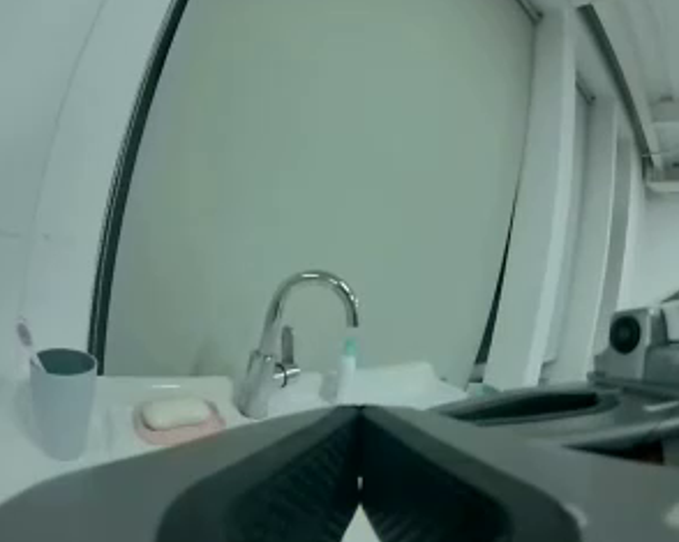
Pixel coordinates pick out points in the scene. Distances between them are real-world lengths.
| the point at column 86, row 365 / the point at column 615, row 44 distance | 9 ft |
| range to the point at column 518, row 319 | 5 ft |
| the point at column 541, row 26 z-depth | 5 ft |
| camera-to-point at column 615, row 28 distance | 5 ft |
